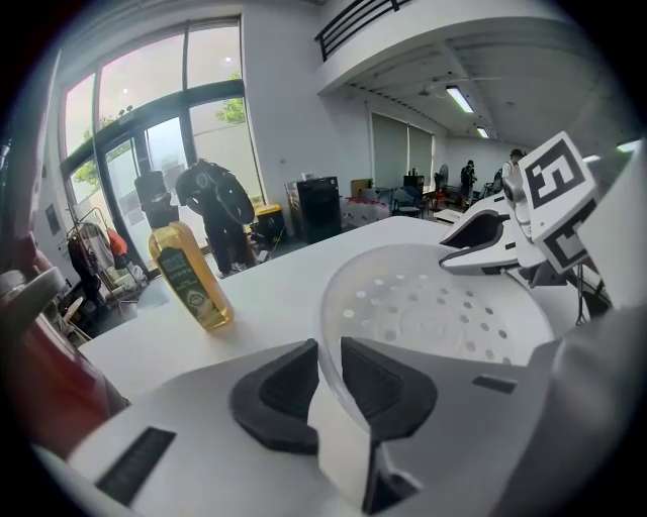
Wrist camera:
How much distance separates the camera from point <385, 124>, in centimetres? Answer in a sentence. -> The estimated depth of point <385, 124> from the camera is 261.1 cm.
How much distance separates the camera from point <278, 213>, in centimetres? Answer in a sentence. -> The estimated depth of point <278, 213> from the camera is 210.3 cm.
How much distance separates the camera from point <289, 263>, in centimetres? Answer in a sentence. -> The estimated depth of point <289, 263> from the camera is 30.9 cm.
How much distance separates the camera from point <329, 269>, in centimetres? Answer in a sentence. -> The estimated depth of point <329, 269> from the camera is 27.7 cm.
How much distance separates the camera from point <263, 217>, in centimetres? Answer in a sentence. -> The estimated depth of point <263, 217> from the camera is 201.7 cm.
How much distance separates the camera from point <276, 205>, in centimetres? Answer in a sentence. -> The estimated depth of point <276, 205> from the camera is 217.7 cm.
